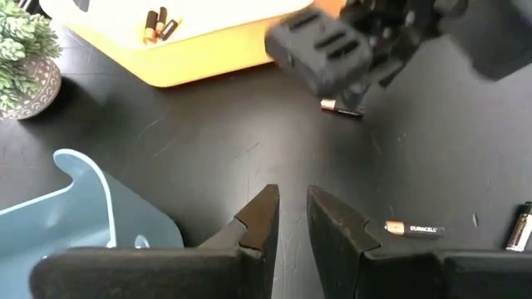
Q1. Quick one: gripper-relative move to the black copper-tipped battery at x=431, y=231, all three components?
Options: 133 millimeters left / 90 millimeters up / 102 millimeters forward | 133 millimeters right / 90 millimeters down / 102 millimeters forward | 133 millimeters left / 90 millimeters down / 102 millimeters forward | 133 millimeters right / 90 millimeters up / 102 millimeters forward
A1. 133 millimeters right / 90 millimeters down / 102 millimeters forward

Q2. can u tell if the black-and-copper battery at x=518, y=239 is left or right of gripper
Options: right | left
A2. right

Q3. Tool tip moves 40 millimeters along its heading. Still short of the black-and-copper battery at x=518, y=239 afterwards?
Options: No | Yes
A3. Yes

Q4. Based on the wrist camera, what up or down move of the end effector aligns it with the black-and-copper battery at x=518, y=239?
Options: 86 millimeters up | 86 millimeters down
A4. 86 millimeters down

